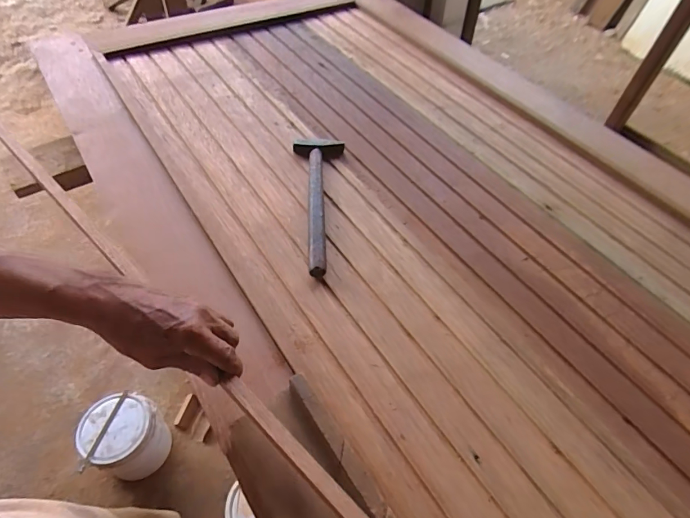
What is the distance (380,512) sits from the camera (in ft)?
1.207

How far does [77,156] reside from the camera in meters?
0.733

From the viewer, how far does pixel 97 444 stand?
1025 millimetres

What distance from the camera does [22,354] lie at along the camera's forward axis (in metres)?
1.343

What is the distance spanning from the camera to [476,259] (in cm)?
61.7

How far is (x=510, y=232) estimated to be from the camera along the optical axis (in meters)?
0.652

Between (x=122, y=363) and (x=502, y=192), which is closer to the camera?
(x=502, y=192)

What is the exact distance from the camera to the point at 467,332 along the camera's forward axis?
54.5cm

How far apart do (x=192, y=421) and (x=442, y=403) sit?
1.014m

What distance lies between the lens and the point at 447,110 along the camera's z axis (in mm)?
828

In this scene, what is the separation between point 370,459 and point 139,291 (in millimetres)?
293

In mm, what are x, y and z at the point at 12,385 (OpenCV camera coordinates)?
(-1035, 395, 1290)

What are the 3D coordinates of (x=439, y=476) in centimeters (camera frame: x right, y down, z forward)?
(9.8, 22.7, 43.2)

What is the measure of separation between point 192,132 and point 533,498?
0.744 metres

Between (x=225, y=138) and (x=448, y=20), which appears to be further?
(x=448, y=20)

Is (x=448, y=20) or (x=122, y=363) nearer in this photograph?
(x=122, y=363)

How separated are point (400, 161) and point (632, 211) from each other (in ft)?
1.319

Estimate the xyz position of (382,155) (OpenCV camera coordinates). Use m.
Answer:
(0.068, -0.189, 0.757)

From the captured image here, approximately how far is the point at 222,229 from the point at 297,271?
0.454ft

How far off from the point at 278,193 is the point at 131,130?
29.9 centimetres

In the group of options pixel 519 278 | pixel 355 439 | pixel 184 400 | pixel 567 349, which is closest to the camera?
pixel 355 439

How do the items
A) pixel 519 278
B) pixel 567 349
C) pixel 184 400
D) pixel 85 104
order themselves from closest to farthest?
pixel 567 349, pixel 519 278, pixel 85 104, pixel 184 400

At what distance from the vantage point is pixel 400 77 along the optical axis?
92.7 centimetres
